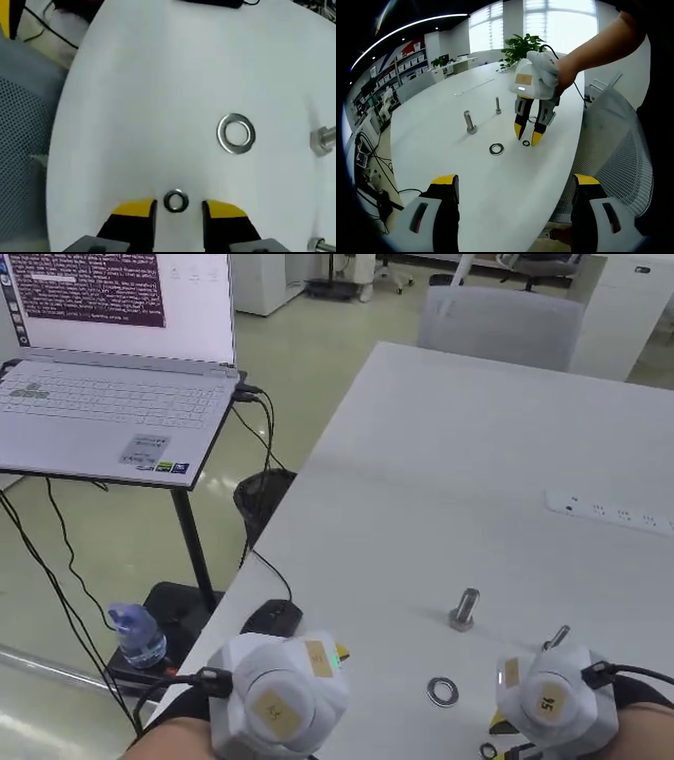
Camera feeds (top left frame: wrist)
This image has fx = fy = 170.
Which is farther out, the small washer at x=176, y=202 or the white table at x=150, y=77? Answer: white table
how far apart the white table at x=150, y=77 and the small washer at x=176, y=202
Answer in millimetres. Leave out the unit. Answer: 113
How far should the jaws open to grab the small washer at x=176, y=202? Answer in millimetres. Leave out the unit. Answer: 19
